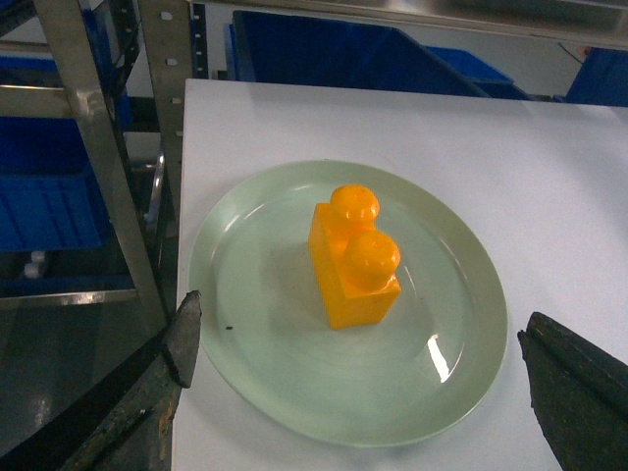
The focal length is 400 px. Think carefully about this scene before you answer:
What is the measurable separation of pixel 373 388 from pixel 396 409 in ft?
0.051

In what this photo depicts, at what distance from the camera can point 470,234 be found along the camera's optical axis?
26.2 cm

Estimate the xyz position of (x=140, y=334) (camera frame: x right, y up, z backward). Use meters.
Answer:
(-0.444, -0.220, -0.964)

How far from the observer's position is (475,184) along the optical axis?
1.104ft

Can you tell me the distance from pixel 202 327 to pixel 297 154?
0.560ft

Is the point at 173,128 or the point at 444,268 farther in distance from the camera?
the point at 173,128

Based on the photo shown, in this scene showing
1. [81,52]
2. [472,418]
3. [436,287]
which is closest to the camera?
[472,418]

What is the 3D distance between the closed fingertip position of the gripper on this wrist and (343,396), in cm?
11.4

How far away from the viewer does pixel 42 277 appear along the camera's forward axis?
74.5 cm

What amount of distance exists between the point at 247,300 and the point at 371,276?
2.99 inches

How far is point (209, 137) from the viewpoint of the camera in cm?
30.9

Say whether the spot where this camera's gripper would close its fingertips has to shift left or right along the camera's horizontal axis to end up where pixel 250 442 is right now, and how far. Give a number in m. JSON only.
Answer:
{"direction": "left", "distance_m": 0.042}

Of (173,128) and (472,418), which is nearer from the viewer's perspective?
(472,418)

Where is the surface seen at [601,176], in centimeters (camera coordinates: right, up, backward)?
(27.4, 6.7, -38.4)

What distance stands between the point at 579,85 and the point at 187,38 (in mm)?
1008

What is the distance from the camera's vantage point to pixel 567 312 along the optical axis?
0.268 m

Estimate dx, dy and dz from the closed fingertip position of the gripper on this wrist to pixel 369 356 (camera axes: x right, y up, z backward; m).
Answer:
(0.017, -0.039, -0.116)

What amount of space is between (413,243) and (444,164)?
0.111 meters

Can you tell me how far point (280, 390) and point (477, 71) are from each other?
55.12 inches

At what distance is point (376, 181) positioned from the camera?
0.288m

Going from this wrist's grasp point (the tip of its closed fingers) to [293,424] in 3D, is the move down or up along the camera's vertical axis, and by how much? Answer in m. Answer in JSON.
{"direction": "down", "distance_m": 0.058}

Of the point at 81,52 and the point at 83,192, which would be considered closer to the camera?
the point at 81,52

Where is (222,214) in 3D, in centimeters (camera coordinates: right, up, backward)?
(-6.1, 1.8, -24.2)

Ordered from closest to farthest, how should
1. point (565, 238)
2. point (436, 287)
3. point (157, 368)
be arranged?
1. point (157, 368)
2. point (436, 287)
3. point (565, 238)

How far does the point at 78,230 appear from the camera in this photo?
2.442 ft

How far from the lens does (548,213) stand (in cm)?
33.3

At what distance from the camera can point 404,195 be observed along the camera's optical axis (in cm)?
28.5
